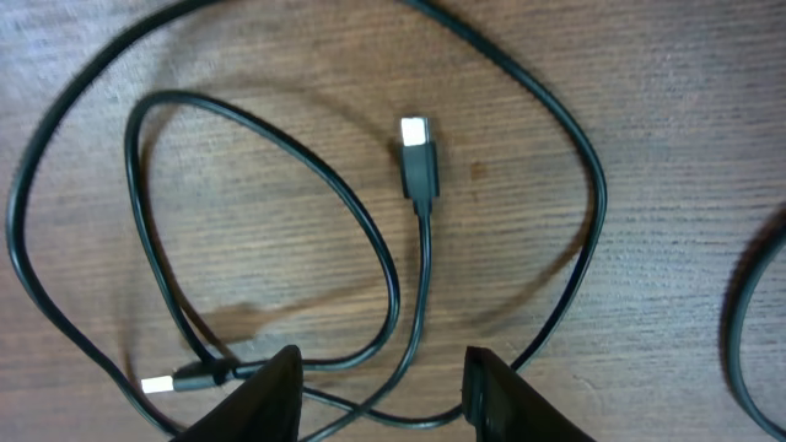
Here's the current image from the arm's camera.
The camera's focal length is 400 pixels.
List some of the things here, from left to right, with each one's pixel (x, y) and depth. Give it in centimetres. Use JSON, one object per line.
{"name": "black USB cable", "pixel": [420, 181], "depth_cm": 11.4}
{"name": "black USB cable", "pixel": [750, 268], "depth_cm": 12.9}

